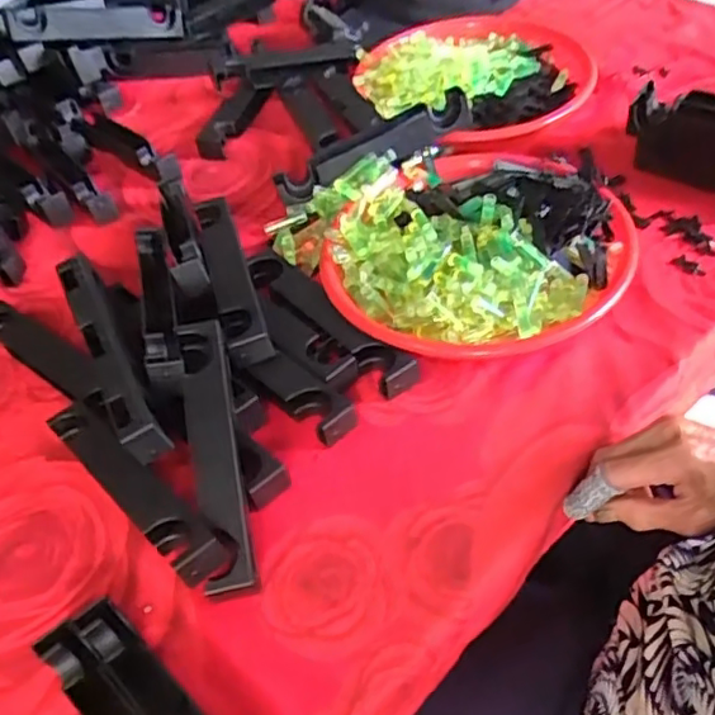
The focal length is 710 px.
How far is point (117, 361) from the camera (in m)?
0.496
